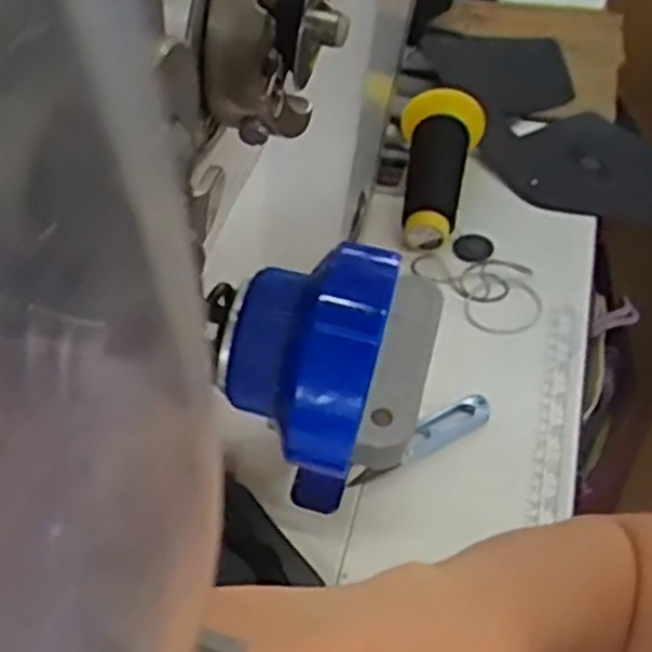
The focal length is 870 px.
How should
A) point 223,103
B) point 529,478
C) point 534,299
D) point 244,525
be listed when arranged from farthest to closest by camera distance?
point 534,299 > point 529,478 > point 244,525 > point 223,103

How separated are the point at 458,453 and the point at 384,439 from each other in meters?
0.12

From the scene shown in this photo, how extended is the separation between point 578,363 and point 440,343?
3.43 inches

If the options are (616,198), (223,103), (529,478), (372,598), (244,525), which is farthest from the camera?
(616,198)

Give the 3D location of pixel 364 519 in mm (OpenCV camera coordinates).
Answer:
(21, 108, 481)

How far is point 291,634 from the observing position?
0.678 feet

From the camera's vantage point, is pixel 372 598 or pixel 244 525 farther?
pixel 244 525

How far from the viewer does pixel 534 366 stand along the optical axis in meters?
0.55

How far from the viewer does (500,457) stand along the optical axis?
0.51 m

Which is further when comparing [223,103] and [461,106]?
[461,106]

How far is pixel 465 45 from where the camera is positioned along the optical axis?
739mm

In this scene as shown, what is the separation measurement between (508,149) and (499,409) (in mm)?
248

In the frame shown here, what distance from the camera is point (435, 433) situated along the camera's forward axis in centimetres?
51.3

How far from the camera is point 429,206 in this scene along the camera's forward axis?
1.971ft

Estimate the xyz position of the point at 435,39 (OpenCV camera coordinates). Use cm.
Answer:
(8.9, -23.3, 73.0)

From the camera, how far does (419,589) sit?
9.60 inches

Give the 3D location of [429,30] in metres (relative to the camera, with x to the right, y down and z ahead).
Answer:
(0.084, -0.241, 0.732)

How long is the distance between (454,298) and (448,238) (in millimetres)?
52

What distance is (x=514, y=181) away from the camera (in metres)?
0.68

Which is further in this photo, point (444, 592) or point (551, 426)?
point (551, 426)

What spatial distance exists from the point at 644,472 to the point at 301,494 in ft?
2.44

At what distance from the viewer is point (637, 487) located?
1111mm

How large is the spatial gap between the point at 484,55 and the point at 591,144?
0.388ft
